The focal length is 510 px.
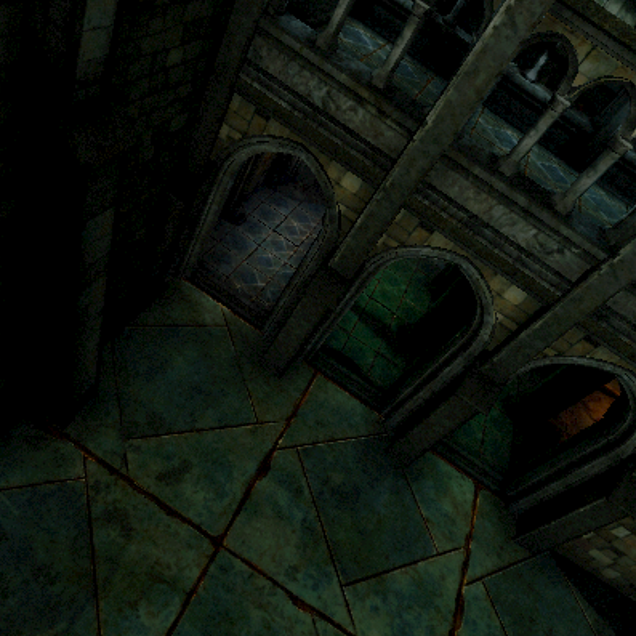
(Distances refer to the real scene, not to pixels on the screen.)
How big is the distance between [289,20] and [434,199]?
3431 mm

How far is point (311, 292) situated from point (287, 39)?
13.2 ft

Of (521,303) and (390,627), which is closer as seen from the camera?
(521,303)

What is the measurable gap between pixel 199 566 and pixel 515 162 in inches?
300

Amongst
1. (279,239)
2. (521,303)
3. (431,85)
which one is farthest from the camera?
(279,239)

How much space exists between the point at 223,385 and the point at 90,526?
3208mm

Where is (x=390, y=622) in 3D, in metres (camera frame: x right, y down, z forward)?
(1.21, 4.94, 9.06)

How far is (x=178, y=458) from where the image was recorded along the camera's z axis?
9.08m

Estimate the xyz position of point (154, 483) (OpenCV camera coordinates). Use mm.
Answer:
(-2613, 2583, 8693)

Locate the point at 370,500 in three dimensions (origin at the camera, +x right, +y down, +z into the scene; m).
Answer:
(1.02, 3.40, 10.19)

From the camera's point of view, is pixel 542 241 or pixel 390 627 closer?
pixel 542 241

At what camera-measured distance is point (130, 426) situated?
903 cm

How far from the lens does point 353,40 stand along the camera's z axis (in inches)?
413

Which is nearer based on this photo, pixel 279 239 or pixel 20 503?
pixel 20 503

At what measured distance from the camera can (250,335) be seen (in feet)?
36.8

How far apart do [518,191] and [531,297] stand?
1907 millimetres

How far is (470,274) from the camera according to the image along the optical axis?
835 cm

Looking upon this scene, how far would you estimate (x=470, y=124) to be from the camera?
10.5 metres

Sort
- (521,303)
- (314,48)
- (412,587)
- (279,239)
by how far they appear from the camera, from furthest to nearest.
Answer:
(279,239) > (412,587) > (521,303) > (314,48)

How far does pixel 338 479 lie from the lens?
1015cm

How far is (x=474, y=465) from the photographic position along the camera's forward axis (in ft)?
38.8

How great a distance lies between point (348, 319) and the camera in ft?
42.9

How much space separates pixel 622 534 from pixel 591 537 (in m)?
0.60
